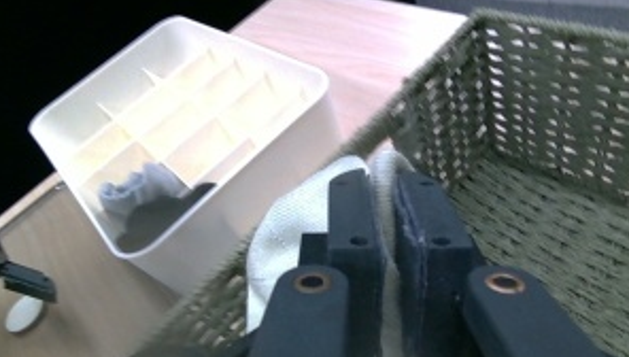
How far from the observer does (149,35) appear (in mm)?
531

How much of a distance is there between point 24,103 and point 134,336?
0.93 metres

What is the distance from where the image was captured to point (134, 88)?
0.54 metres

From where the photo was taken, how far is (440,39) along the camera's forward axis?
1.499 ft

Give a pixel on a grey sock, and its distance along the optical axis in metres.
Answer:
[139,190], 0.348 metres

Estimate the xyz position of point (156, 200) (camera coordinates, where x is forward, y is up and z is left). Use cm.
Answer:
(34.5, -1.6, 11.6)

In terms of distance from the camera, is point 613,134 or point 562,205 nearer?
point 613,134

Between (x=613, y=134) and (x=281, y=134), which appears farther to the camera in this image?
(x=281, y=134)

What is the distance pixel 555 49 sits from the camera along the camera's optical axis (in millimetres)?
243

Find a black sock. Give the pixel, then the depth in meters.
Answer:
(154, 224), 0.328 meters

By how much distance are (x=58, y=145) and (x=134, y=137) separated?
0.260ft

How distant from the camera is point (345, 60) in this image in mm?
495

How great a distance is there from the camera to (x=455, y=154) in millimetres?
308

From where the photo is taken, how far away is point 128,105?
538 millimetres

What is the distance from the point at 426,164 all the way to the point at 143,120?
32.9 centimetres

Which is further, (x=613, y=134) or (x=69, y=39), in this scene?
(x=69, y=39)

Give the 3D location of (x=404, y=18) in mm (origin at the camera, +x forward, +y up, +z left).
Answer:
(503, 177, -100)

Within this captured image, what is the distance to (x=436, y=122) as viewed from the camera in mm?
276

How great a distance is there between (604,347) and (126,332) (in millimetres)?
324
